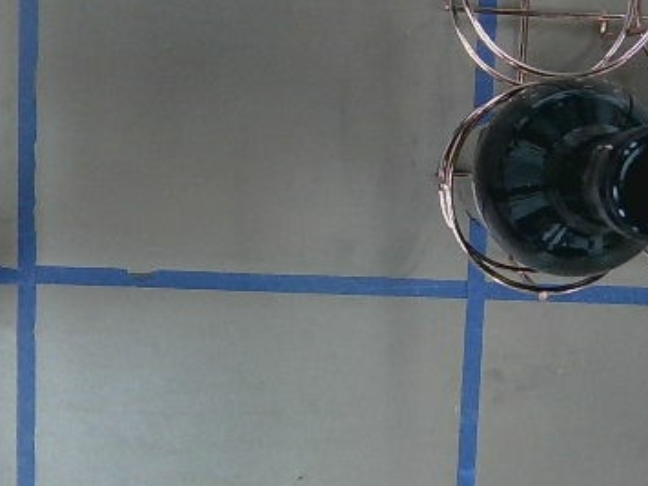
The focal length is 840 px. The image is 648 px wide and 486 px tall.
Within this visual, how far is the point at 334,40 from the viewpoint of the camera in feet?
1.47

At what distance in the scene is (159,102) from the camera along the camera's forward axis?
1.514 ft

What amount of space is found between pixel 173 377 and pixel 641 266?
0.867ft

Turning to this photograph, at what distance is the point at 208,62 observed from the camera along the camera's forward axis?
1.498 feet

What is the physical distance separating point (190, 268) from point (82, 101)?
10.6 cm

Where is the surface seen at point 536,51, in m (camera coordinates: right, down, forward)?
(0.113, -0.102, 0.439)

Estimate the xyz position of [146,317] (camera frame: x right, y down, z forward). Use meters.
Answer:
(-0.096, 0.041, 0.476)

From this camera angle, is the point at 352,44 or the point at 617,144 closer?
the point at 617,144

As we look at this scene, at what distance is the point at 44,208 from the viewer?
1.557 feet

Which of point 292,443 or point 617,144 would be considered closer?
point 617,144

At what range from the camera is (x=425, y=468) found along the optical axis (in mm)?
470

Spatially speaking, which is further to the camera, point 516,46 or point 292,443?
point 292,443

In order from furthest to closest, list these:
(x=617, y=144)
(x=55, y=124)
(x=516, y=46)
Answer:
(x=55, y=124) > (x=516, y=46) > (x=617, y=144)

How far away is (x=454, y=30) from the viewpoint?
17.41 inches

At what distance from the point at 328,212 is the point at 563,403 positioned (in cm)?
16.8

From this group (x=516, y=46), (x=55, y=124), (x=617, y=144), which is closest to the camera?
(x=617, y=144)

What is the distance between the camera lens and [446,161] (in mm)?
442

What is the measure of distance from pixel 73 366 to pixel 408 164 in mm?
215

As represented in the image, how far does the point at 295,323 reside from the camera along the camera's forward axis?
468 millimetres

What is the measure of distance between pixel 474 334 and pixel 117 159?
0.706 feet

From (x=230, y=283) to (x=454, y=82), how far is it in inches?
6.42

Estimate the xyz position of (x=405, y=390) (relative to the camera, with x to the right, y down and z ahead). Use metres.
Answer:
(0.045, 0.082, 0.466)

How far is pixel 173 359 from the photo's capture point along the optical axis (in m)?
0.48
